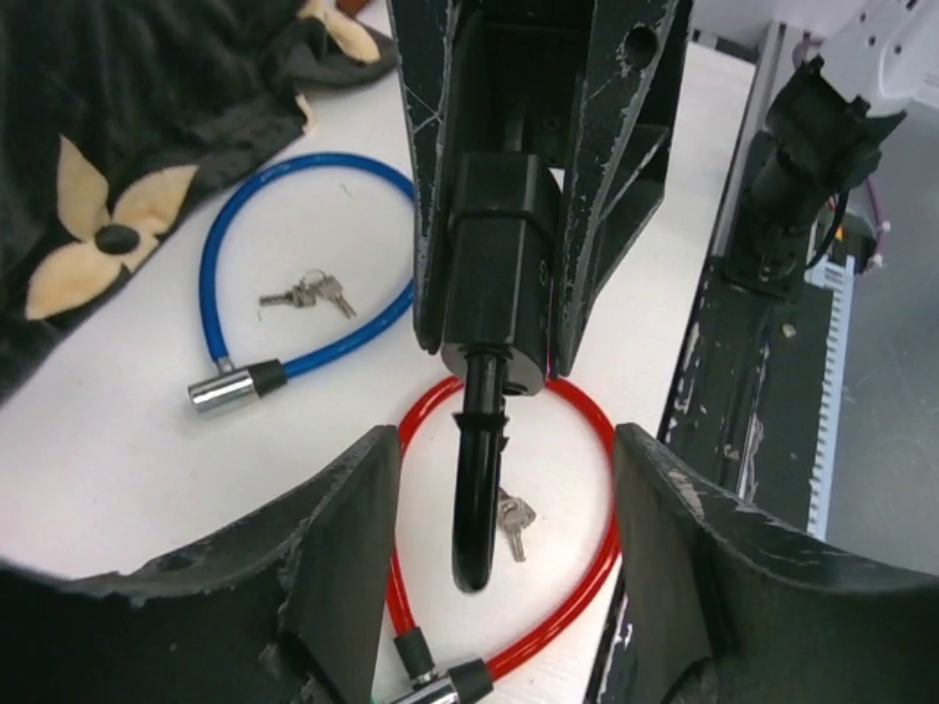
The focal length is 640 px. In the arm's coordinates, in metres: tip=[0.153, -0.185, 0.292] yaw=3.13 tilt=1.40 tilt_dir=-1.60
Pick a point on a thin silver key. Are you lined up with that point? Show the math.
Thin silver key: at (329, 289)
Where the gripper would land, going straight down: (506, 433)
Error right in the image ≈ -0.111 m
Error up in the image ≈ 0.224 m
Image right, in the arm's axes = (cos(yaw), sin(yaw)) = (cos(3.13), sin(3.13)) = (-1.000, 0.012)
Image up, in the arm's axes = (-sin(yaw), cos(yaw)) = (-0.012, -1.000)
Move = error right × image right + error up × image up = -0.111 × (-1.000, 0.012) + 0.224 × (-0.012, -1.000) = (0.108, -0.225) m
Target = tip + move = (0.153, -0.185) + (0.108, -0.225) = (0.261, -0.410) m
Distance to move = √(0.108² + (-0.225)²) = 0.250 m
Lined up (within 0.02 m)? 0.250 ≥ 0.02, so no
